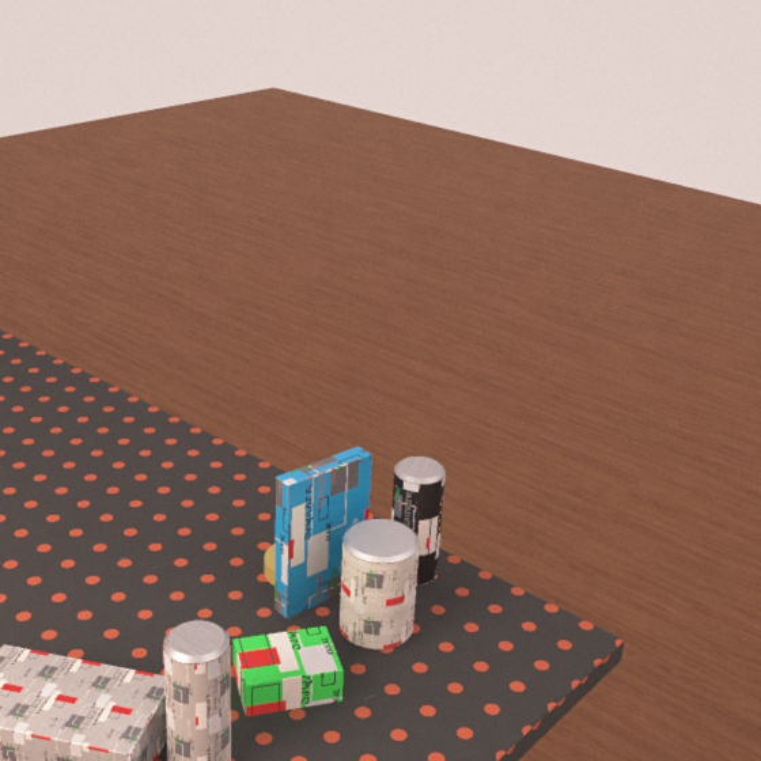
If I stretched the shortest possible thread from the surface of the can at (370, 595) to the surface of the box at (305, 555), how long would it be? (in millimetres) 29
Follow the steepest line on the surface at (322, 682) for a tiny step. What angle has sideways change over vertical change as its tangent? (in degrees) 0
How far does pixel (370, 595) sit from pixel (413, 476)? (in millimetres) 138
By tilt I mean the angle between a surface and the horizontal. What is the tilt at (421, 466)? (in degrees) 0
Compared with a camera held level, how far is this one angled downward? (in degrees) 26
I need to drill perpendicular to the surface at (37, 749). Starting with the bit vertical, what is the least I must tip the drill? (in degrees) 90
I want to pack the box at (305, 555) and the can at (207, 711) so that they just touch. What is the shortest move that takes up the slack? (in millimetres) 183
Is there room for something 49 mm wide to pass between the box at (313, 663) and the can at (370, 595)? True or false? false
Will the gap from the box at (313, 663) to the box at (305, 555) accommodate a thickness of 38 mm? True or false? true
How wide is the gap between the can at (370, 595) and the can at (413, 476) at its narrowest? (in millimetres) 41
